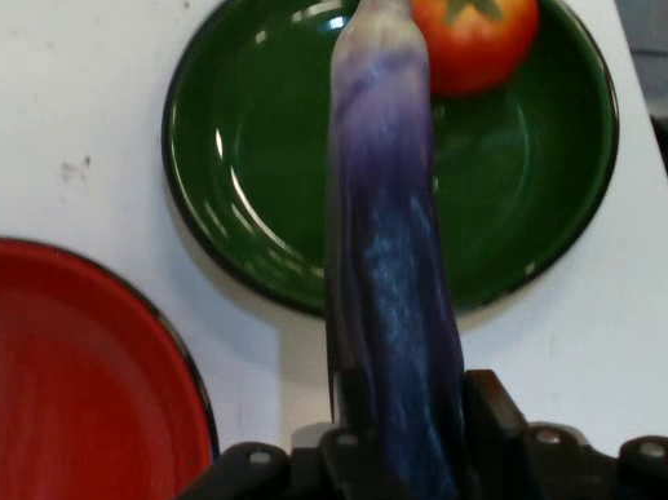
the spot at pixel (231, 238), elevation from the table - 2.2 cm
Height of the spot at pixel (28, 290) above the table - 1.7 cm
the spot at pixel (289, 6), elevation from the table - 1.6 cm
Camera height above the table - 37.5 cm
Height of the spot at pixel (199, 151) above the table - 1.9 cm
